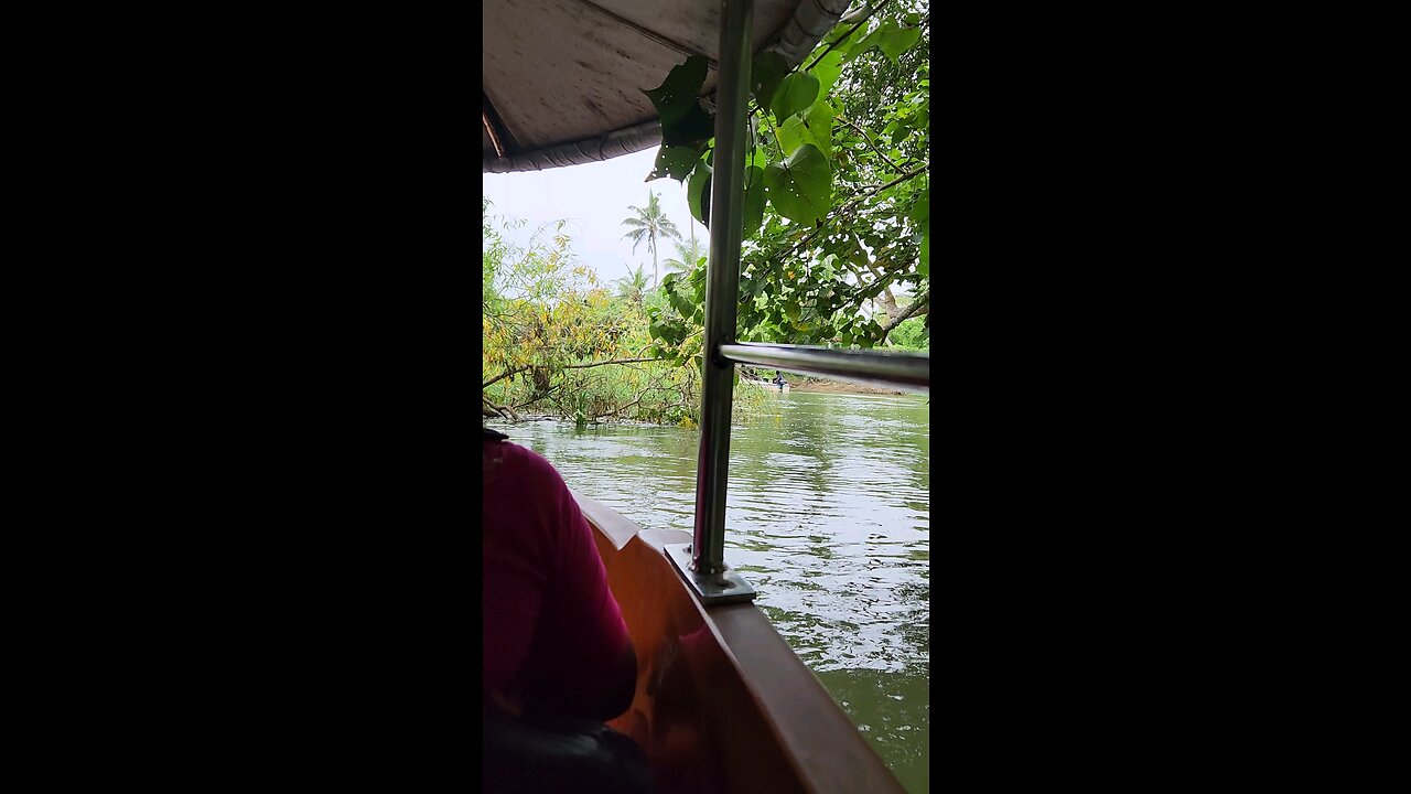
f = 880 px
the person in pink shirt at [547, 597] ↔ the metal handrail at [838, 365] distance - 2.7 ft
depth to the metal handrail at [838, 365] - 3.8 ft
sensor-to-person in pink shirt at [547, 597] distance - 5.5 ft
